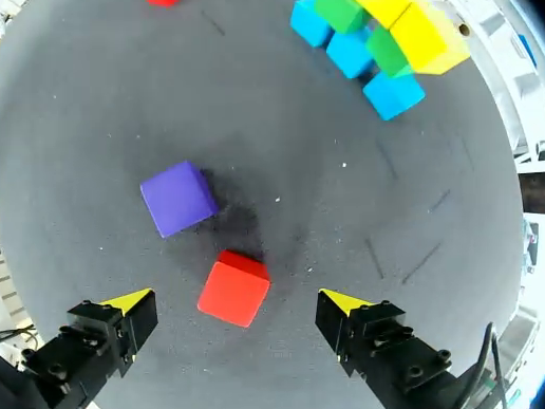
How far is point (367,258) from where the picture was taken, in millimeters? It's roughly 139 millimeters from the lens.
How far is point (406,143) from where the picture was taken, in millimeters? It's roughly 142 millimeters from the lens.
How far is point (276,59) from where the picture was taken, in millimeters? It's roughly 133 millimeters from the lens.
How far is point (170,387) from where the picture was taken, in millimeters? It's roughly 126 millimeters from the lens.
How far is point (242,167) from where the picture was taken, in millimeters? It's roughly 131 millimeters from the lens.
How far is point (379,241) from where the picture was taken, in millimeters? It's roughly 139 millimeters from the lens.
